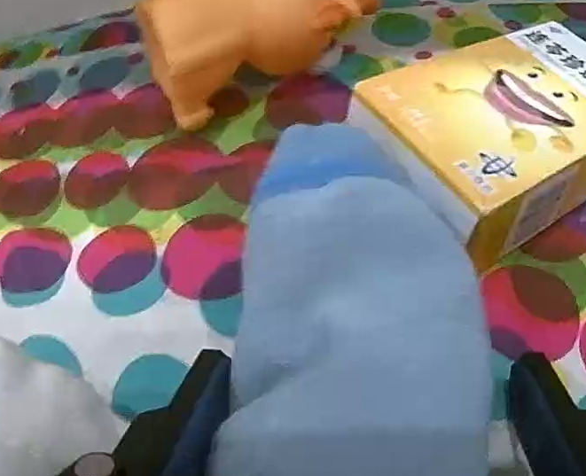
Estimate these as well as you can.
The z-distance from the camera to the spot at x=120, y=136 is 18.9 cm.
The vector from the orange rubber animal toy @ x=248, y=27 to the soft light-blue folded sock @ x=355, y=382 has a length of 12.2 cm.
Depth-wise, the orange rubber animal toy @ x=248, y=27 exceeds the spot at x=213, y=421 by 6.3 cm.
